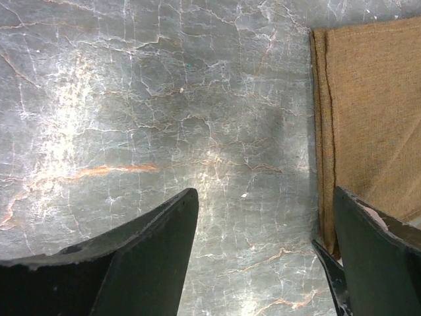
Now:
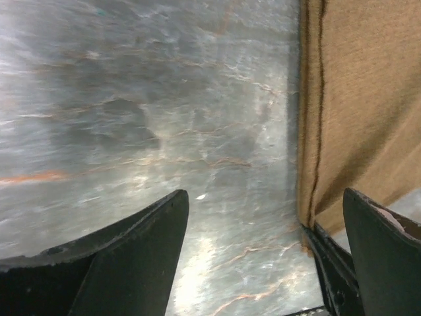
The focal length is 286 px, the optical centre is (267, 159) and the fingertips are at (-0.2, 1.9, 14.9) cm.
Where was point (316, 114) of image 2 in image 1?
[329, 124]
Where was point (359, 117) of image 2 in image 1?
[368, 132]
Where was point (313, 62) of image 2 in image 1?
[323, 84]
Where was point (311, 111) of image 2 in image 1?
[325, 121]
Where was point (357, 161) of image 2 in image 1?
[373, 170]
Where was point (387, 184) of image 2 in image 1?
[404, 201]
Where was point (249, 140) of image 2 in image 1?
[279, 151]
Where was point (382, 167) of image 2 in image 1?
[397, 183]
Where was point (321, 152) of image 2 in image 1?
[336, 156]
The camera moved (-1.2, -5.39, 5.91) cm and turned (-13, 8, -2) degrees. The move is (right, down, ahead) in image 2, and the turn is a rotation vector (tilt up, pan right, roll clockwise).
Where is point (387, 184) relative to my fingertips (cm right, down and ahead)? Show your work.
Match in image 1: (404, 201)
Lens distortion: small
With the camera's turn undone = (404, 201) rotated by (13, -8, 2) degrees = (356, 139)
Parallax in y = 139 - 184 = -45 px
Pixels from centre = 139 - 159 = -20 px
Depth = (focal length * move down - pixels from centre * move ahead) / parallax = (286 * (-5.39) - (-20) * 5.91) / (-45) = (-1541.54 - (-118.2)) / (-45) = -1423.34 / (-45) = 31.6 cm
Right of the camera = (x - centre x) * depth / focal length = (387 - 267) * 31.6 / 286 = 13.3 cm
Down from the camera = (y - centre y) * depth / focal length = (184 - 159) * 31.6 / 286 = 2.8 cm
Offset = (right, down, depth) - fingertips = (13.3, 2.8, 31.6) - (-0.2, 1.9, 14.9) = (13.5, 0.9, 16.7) cm
Would the fingertips close on that exact spot? no
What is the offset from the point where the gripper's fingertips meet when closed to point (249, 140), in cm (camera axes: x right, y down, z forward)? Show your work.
Match in image 1: (279, 151)
Lens distortion: small
With the camera's turn undone = (279, 151) rotated by (13, -8, 2) degrees = (240, 84)
Parallax in y = 84 - 140 = -56 px
Pixels from centre = 84 - 159 = -75 px
Depth = (focal length * move down - pixels from centre * move ahead) / parallax = (286 * (-5.39) - (-75) * 5.91) / (-56) = (-1541.54 - (-443.25)) / (-56) = -1098.29 / (-56) = 19.6 cm
Right of the camera = (x - centre x) * depth / focal length = (249 - 267) * 19.6 / 286 = -1.2 cm
Down from the camera = (y - centre y) * depth / focal length = (140 - 159) * 19.6 / 286 = -1.3 cm
Offset = (right, down, depth) - fingertips = (-1.2, -1.3, 19.6) - (-0.2, 1.9, 14.9) = (-1.0, -3.2, 4.7) cm
Would the fingertips close on that exact spot? no
